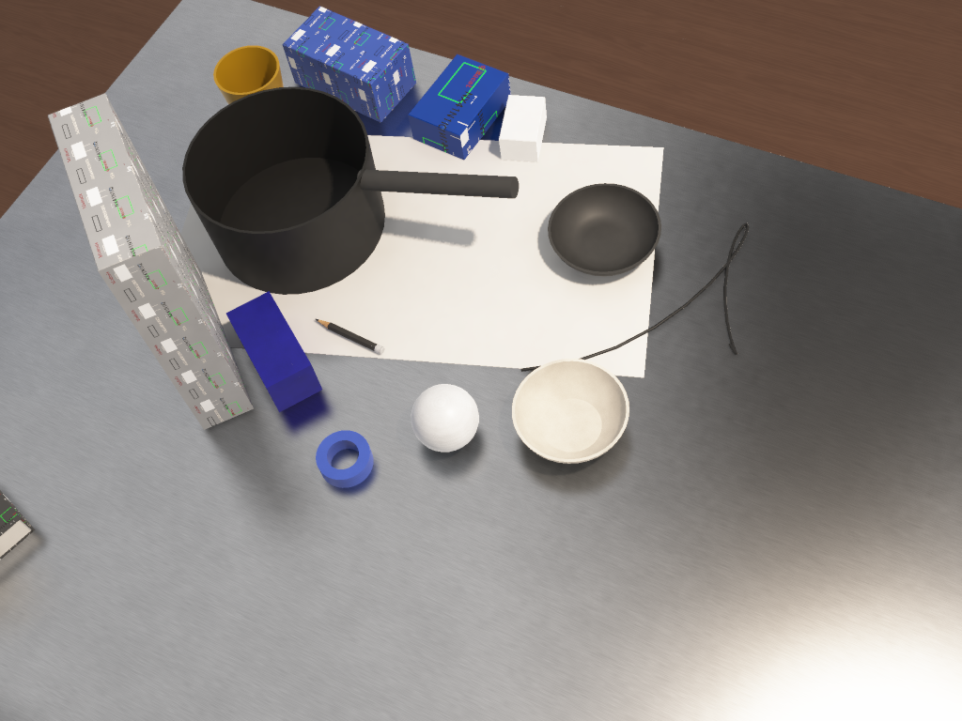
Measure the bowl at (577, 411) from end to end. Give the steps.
Physical size ≈ 11.3 cm
Endpoints: (512, 411), (628, 411)
Size in the image = 628 - 512 = 116 px
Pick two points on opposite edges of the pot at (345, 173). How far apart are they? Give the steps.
Physical size ≈ 18.7 cm
Endpoints: (304, 87), (378, 241)
Size in the image = sqrt((378 - 304)^2 + (241 - 87)^2) = 171 px
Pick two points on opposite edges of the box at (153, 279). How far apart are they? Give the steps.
Physical size ≈ 34.0 cm
Endpoints: (63, 110), (228, 418)
Size in the image = sqrt((228 - 63)^2 + (418 - 110)^2) = 349 px
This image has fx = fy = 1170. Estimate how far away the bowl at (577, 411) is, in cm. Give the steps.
Distance = focal length * physical size / size in the image = 1170 * 11.3 / 116 = 114.0 cm
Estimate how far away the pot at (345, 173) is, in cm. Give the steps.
Distance = focal length * physical size / size in the image = 1170 * 18.7 / 171 = 127.9 cm
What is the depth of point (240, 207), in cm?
134.7
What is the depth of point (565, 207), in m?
1.273
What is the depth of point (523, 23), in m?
2.361
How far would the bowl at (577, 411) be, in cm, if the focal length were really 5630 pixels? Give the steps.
Distance = focal length * physical size / size in the image = 5630 * 11.3 / 116 = 548.4 cm
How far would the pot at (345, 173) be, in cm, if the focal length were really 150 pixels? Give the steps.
Distance = focal length * physical size / size in the image = 150 * 18.7 / 171 = 16.4 cm
